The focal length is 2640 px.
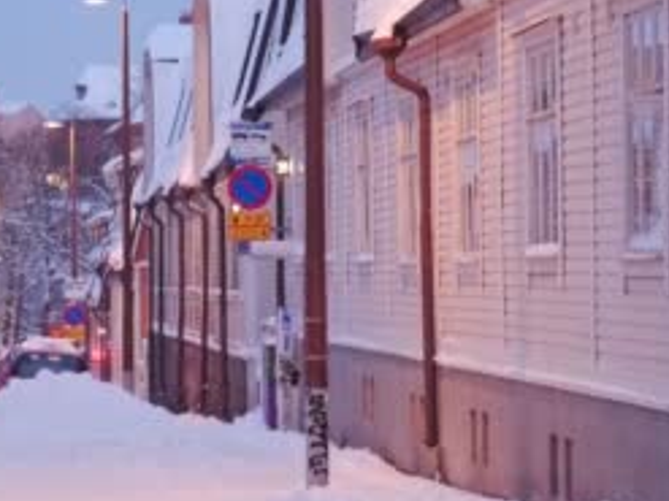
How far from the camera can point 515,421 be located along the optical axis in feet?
70.2

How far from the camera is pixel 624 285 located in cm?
1794

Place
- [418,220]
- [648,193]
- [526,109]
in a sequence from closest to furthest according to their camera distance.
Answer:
[648,193]
[526,109]
[418,220]

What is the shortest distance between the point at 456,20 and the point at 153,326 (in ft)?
124

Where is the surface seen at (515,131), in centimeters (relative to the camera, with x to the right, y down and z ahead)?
(148, -97, 2158)

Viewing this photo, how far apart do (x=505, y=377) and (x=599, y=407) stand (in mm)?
3224

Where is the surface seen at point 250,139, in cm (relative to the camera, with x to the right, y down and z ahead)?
(-80, -106, 2513)

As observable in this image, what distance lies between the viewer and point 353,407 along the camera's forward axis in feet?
101

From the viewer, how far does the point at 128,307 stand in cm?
5898

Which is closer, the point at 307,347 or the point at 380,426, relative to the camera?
the point at 307,347

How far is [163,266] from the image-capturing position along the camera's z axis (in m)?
59.5

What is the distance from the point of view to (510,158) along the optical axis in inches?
856

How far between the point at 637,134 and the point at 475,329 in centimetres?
582

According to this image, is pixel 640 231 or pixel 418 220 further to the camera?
pixel 418 220

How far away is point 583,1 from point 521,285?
309 centimetres

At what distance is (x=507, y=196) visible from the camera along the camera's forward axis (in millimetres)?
21942

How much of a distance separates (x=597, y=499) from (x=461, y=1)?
514cm

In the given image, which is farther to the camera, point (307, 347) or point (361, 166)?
point (361, 166)

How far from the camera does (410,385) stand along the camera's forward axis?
2660cm

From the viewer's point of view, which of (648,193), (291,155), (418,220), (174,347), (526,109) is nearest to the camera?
(648,193)

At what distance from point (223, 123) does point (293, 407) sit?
10.5 meters

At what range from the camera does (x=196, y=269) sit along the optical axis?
5302 centimetres

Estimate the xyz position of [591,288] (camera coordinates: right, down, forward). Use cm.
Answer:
(184, 27, 1891)
